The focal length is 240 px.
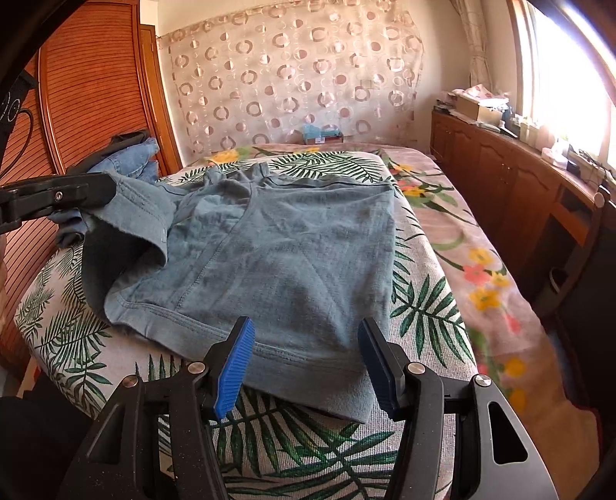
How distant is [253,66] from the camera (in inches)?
58.31

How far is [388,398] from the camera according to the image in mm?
67

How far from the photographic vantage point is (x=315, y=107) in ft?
5.685

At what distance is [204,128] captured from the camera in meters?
1.862

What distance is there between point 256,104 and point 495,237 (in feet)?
6.788

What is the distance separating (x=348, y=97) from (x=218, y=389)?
2161mm

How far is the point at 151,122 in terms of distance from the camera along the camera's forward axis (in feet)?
3.260

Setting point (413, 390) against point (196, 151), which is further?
point (196, 151)

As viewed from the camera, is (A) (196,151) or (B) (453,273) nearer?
(B) (453,273)

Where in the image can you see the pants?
[289,250]

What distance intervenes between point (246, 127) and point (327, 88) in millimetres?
782

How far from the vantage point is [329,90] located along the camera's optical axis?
1626mm

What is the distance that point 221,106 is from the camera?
1724 mm

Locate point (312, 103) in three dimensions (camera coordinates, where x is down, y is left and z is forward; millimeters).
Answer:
(-1352, -53, 1712)

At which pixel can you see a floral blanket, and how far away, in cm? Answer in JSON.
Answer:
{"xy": [481, 269], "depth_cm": 49.4}

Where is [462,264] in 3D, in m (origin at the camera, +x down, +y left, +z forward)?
(0.001, -0.393, 0.517)

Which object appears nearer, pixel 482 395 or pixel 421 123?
pixel 482 395

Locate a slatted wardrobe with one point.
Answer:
(89,77)

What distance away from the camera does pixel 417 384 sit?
0.064m

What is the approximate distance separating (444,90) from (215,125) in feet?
6.943
